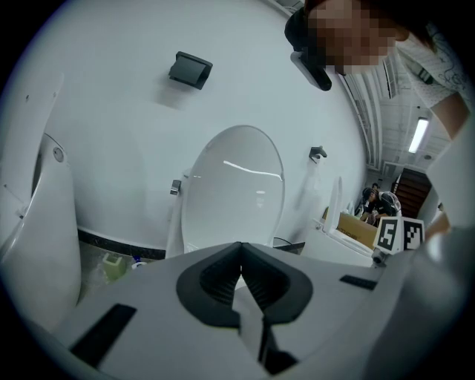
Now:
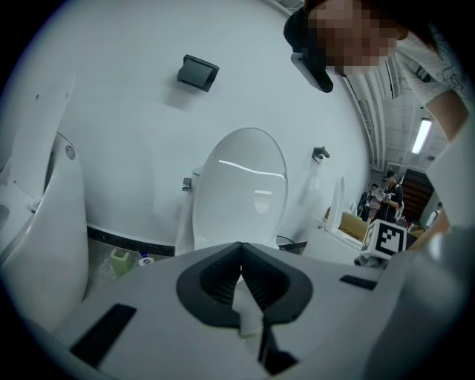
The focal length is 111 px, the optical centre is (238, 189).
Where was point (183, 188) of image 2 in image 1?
[171, 192]
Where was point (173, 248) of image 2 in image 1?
[164, 252]
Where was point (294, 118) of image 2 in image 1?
[290, 117]
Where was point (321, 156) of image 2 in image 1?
[319, 156]
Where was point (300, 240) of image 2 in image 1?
[297, 241]
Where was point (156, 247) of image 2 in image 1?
[150, 251]
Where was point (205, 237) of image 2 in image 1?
[193, 242]
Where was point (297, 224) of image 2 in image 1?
[295, 225]
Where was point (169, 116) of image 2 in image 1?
[161, 115]
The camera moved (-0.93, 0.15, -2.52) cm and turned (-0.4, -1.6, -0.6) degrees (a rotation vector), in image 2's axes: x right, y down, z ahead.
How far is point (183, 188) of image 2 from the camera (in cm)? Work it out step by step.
Same point in image 1: (171, 192)
Lens distortion: too large to triangulate
Depth by eye ≈ 28.6 cm
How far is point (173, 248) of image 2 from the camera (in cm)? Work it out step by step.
Same point in image 1: (164, 252)
Lens distortion: too large to triangulate
Depth by eye ≈ 59.5 cm
